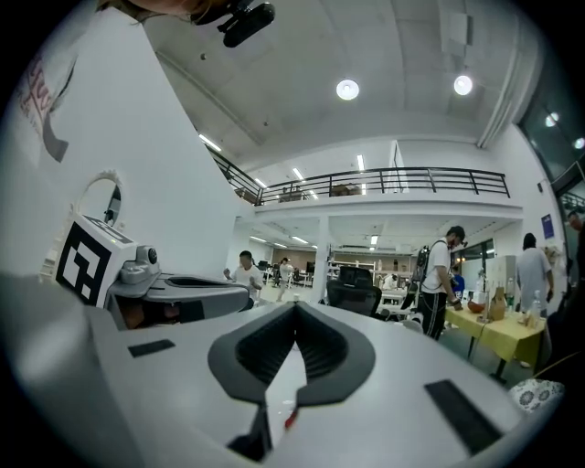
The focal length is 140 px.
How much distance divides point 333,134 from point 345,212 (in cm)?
293.4

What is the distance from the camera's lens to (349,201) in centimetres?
312.8

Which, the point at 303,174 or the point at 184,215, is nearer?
the point at 184,215

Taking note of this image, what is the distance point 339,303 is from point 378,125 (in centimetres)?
494.5

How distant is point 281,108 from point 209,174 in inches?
156.63

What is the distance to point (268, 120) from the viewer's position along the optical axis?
163.67 inches

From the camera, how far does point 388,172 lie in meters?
3.37

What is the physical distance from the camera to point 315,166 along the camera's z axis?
613.6cm

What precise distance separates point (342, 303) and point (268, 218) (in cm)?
359.9

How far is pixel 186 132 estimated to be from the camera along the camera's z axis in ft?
4.29

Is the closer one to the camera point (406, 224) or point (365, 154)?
point (406, 224)

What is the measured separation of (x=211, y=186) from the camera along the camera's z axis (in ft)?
5.79

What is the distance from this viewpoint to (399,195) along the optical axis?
260.7 cm

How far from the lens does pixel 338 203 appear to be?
325.6 cm

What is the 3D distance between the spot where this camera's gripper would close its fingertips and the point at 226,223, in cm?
222.9

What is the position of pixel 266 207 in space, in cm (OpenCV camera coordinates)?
(-92.0, -89.7, 436.0)

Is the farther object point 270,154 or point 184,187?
point 270,154

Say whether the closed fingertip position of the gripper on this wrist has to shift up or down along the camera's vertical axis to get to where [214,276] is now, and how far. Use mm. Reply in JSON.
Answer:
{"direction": "down", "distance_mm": 568}

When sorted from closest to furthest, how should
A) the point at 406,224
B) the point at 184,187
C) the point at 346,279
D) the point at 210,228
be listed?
1. the point at 346,279
2. the point at 184,187
3. the point at 210,228
4. the point at 406,224

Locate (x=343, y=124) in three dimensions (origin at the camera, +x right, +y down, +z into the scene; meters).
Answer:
(1.540, -3.517, 3.597)

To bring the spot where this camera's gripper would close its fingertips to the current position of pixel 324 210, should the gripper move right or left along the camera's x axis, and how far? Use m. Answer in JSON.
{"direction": "right", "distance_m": 0.777}

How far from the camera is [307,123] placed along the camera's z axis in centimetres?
396.9

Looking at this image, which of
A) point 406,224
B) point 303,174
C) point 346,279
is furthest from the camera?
point 303,174

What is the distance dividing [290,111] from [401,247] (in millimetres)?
5205

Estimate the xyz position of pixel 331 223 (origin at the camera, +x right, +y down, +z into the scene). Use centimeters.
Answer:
(104.4, -32.4, 388.1)

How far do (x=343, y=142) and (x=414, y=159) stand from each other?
2299 millimetres

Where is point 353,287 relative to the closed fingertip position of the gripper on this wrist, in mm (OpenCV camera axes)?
(522, 412, 1019)
